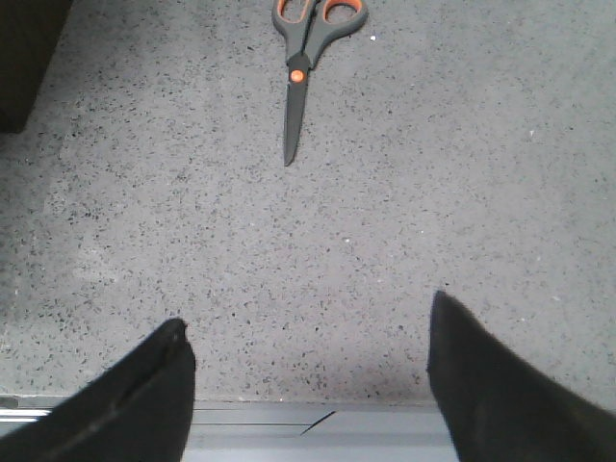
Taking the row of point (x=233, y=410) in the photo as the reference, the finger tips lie above it.
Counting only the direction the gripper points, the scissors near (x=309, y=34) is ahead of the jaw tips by 327 millimeters.
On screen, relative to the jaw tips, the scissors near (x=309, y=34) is higher.
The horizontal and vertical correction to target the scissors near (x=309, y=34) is 2 millimeters to the left and 77 millimeters up.
